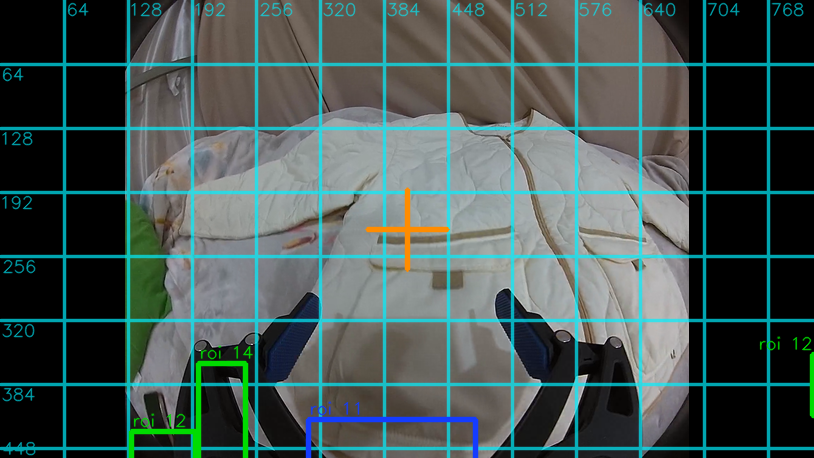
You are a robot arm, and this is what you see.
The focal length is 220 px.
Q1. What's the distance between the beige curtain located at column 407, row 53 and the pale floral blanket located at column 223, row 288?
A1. About 508 mm

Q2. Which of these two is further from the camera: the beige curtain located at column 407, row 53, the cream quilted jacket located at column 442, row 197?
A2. The beige curtain

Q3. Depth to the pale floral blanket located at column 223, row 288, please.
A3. About 208 mm

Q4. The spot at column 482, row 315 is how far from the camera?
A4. About 151 mm

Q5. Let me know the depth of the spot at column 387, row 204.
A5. About 271 mm

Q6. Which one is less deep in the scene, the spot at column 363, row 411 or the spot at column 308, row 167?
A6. The spot at column 363, row 411

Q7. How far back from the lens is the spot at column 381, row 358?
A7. About 135 mm

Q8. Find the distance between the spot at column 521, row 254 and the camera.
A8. About 202 mm

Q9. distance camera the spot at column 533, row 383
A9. About 104 mm

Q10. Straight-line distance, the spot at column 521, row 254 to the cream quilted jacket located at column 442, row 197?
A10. About 122 mm

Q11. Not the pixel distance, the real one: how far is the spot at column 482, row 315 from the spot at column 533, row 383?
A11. About 70 mm

